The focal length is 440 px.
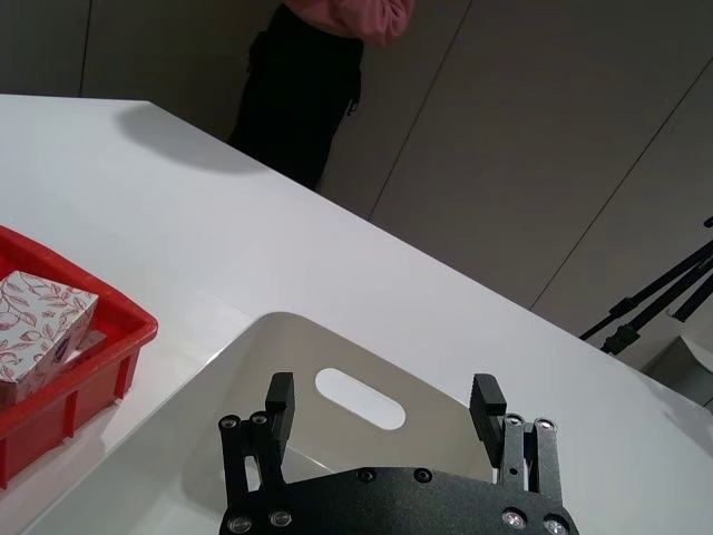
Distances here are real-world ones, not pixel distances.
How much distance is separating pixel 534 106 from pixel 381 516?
1823 mm

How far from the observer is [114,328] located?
0.354 m

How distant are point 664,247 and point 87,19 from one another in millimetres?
2196

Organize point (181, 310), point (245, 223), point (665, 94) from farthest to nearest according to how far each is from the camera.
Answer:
point (665, 94)
point (245, 223)
point (181, 310)

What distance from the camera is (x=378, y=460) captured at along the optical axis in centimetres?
38.4

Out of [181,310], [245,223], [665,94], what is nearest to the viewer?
[181,310]

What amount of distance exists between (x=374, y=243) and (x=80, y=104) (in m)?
0.627

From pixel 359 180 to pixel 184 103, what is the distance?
797 millimetres

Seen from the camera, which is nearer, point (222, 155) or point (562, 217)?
point (222, 155)

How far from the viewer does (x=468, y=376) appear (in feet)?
2.032

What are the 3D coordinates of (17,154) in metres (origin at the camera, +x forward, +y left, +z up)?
(0.623, 0.491, 0.166)

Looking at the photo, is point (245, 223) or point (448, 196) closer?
point (245, 223)

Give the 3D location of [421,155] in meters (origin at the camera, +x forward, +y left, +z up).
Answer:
(1.876, -0.270, 0.488)

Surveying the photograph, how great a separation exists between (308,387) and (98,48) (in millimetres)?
1474

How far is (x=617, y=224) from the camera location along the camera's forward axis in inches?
69.02

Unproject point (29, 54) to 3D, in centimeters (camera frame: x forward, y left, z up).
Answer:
(120.0, 91.1, 59.6)

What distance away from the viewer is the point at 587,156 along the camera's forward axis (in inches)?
66.02

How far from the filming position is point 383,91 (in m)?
1.808

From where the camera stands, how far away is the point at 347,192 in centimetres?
205.6

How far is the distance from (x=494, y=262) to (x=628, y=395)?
1278 millimetres

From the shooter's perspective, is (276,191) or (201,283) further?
(276,191)

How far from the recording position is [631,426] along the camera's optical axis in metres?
0.669

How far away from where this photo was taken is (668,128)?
5.111 feet
